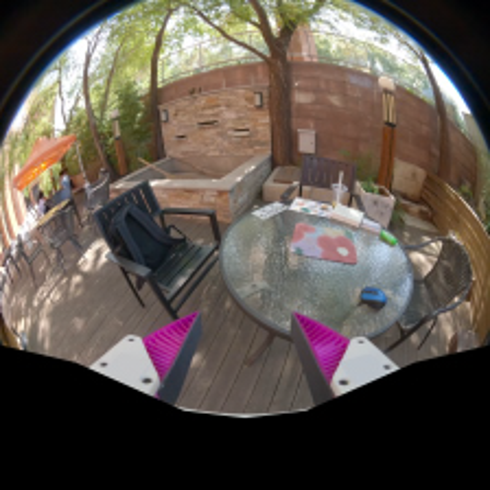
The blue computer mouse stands 25 mm high.
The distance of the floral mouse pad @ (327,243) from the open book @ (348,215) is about 250 mm.
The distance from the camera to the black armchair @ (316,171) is 1468 mm.
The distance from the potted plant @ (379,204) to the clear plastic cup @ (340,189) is 1310 mm.
